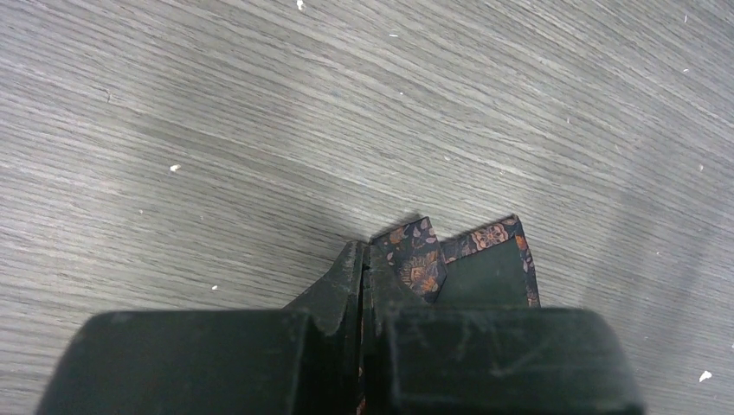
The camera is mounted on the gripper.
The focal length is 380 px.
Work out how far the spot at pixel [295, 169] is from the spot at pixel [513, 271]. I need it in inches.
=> 4.3
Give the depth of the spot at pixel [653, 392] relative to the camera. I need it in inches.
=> 8.5
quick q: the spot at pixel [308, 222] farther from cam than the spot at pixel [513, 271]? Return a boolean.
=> False
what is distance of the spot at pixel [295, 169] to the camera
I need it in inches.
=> 5.5
